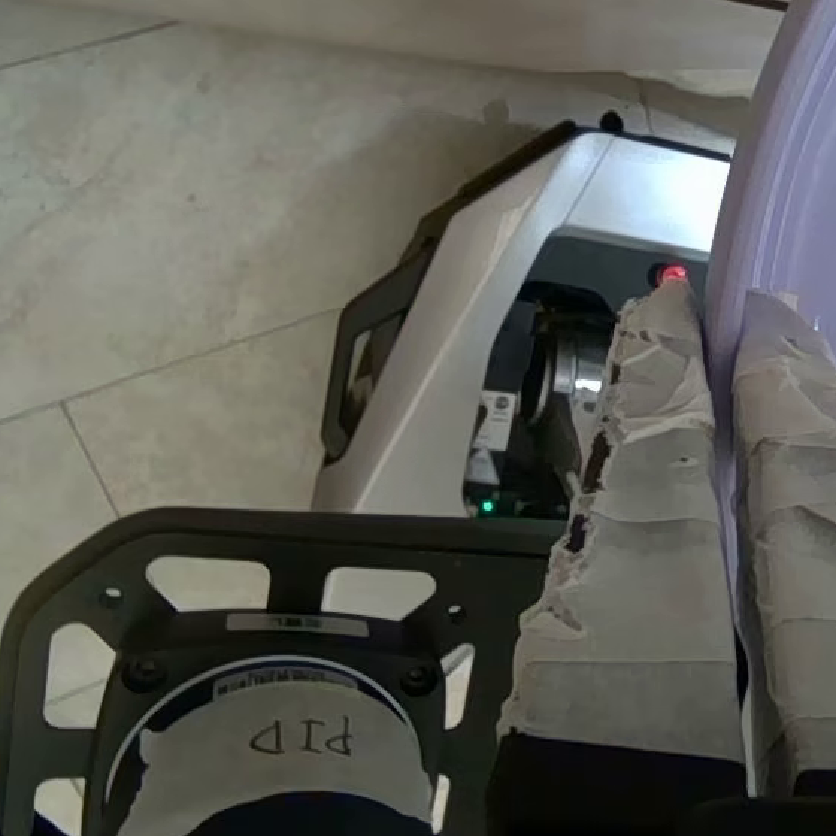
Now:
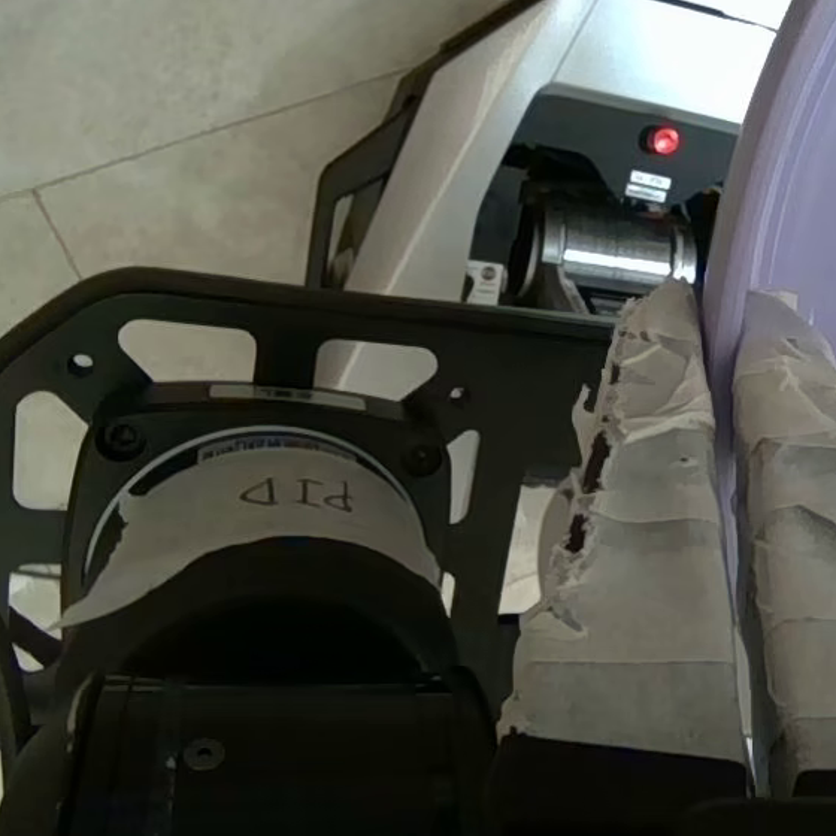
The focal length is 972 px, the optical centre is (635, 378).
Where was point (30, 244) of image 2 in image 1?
[55, 451]
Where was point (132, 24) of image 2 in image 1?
[158, 252]
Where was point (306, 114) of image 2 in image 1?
[318, 326]
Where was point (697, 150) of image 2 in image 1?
hidden
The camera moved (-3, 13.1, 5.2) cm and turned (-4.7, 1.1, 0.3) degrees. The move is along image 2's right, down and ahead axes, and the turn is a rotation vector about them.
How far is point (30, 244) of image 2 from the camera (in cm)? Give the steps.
In image 1: (55, 451)
Lens distortion: small
With the camera's turn undone = (55, 451) rotated by (4.7, -1.1, -0.3) degrees = (31, 375)
Disparity in y = 375 - 244 = 131 px
Pixels from centre = 375 - 378 = -3 px
Depth = (focal length * move down - pixels from centre * move ahead) / disparity = (972 * 13.1 - (-3) * 5.2) / 131 = (12733.2 - (-15.6)) / 131 = 12748.8 / 131 = 97.3 cm
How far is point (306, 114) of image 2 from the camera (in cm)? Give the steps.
In image 1: (318, 326)
Lens distortion: small
With the camera's turn undone = (318, 326) rotated by (4.7, -1.1, -0.3) degrees = (294, 247)
Disparity in y = 247 - 114 = 133 px
Pixels from centre = 247 - 378 = -131 px
Depth = (focal length * move down - pixels from centre * move ahead) / disparity = (972 * 13.1 - (-131) * 5.2) / 133 = (12733.2 - (-681.2)) / 133 = 13414.4 / 133 = 100.9 cm
